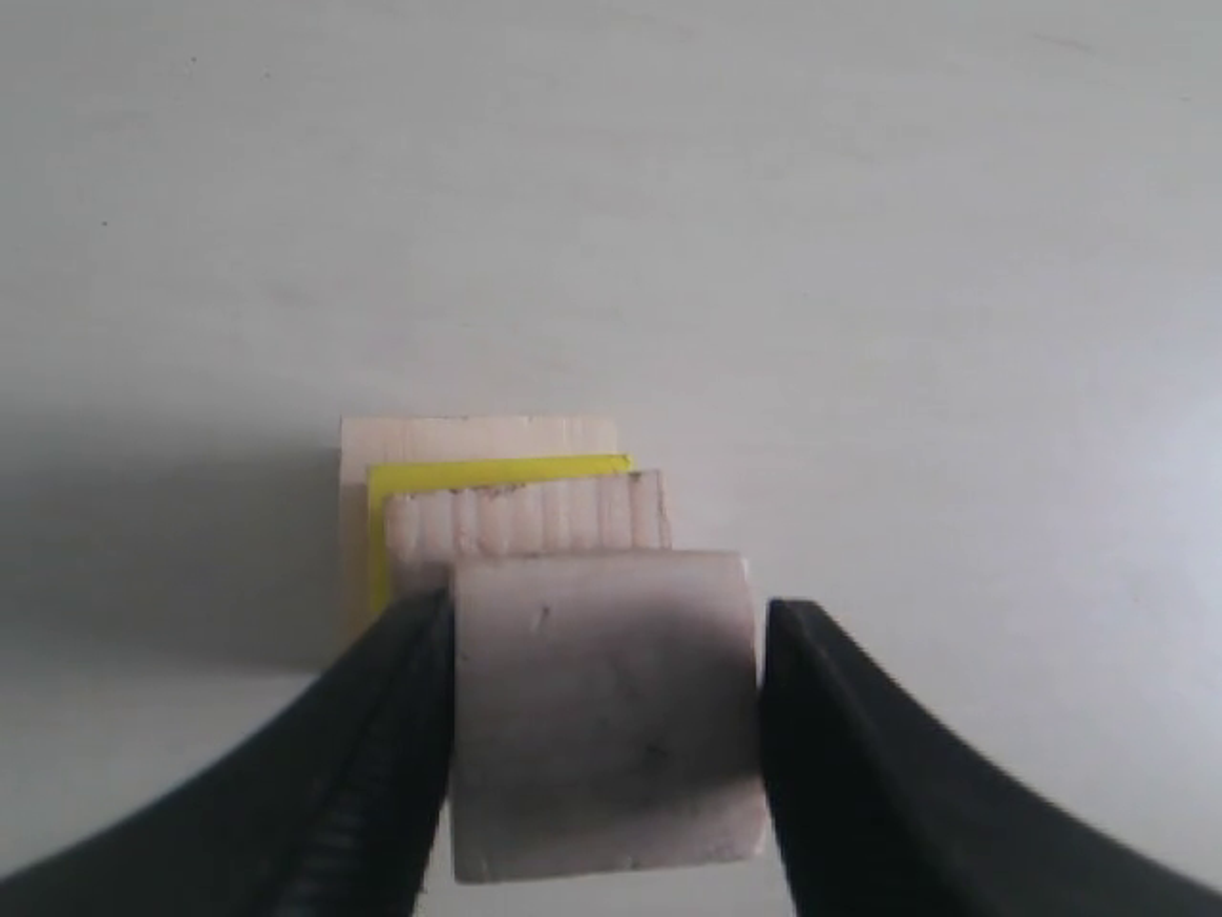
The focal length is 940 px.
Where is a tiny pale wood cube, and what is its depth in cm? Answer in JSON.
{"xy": [631, 688], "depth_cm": 9.1}
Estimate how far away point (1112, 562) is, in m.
0.403
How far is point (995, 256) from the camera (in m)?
0.414
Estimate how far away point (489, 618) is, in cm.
10.9
